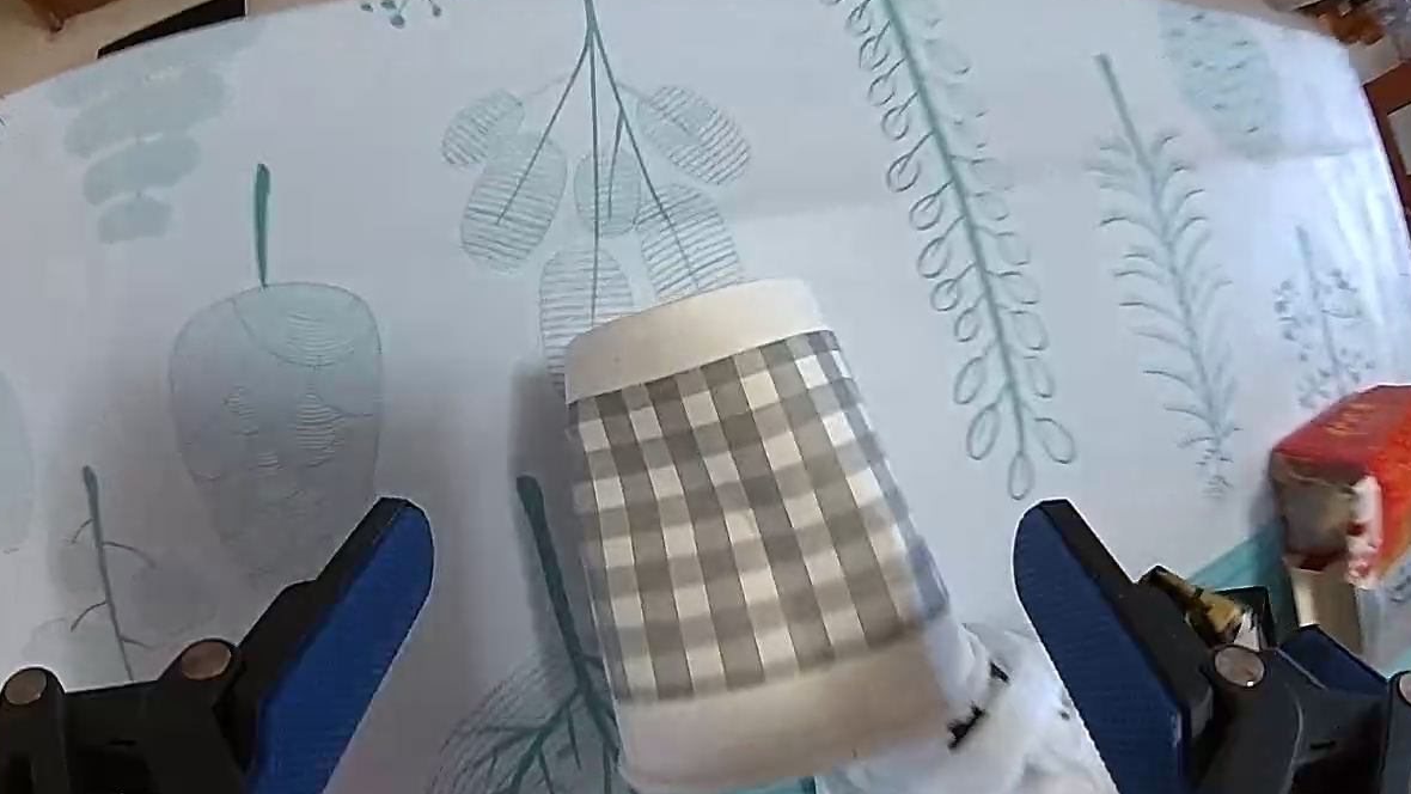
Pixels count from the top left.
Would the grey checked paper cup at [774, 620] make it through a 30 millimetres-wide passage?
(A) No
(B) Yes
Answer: (A) No
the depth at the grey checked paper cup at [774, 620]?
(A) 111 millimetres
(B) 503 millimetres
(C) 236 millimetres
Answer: (A) 111 millimetres
